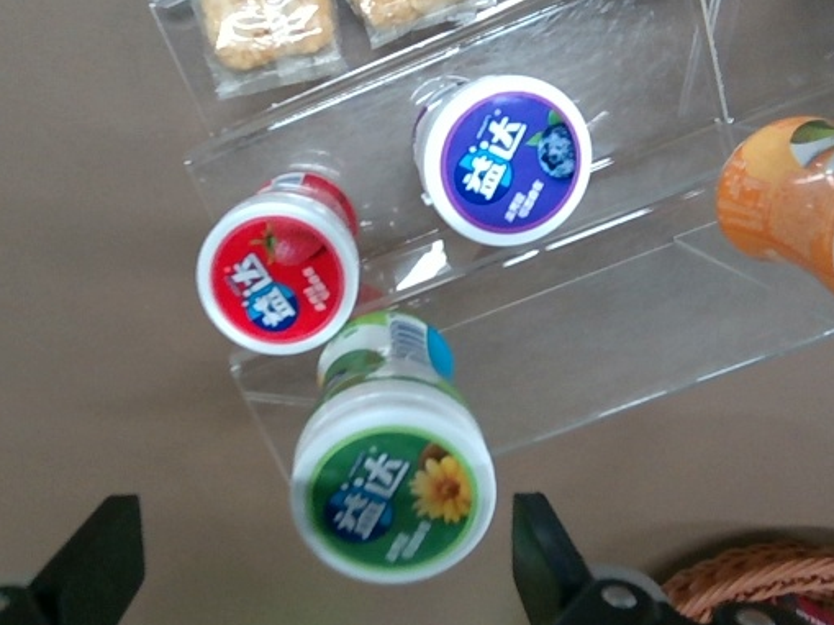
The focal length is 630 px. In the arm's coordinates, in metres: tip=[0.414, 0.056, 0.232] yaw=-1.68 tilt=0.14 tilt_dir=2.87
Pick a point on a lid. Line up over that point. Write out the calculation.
Lid: pixel (394, 481)
Going straight down, the gripper lands at: (336, 478)
Gap right in the image ≈ 0.015 m
Gap up in the image ≈ -0.001 m
Image right, in the arm's axes = (cos(yaw), sin(yaw)) = (cos(-1.68), sin(-1.68)) = (-0.109, -0.994)
Image up, in the arm's axes = (-sin(yaw), cos(yaw)) = (0.994, -0.109)
Move = gap right × image right + gap up × image up = 0.015 × (-0.109, -0.994) + (-0.001) × (0.994, -0.109) = (-0.003, -0.015) m
New position = tip + move = (0.414, 0.056) + (-0.003, -0.015) = (0.411, 0.041) m
Distance to move = √((-0.003)² + (-0.015)²) = 0.015 m
Lined up before moving (within 0.02 m)? 0.015 < 0.02, so yes
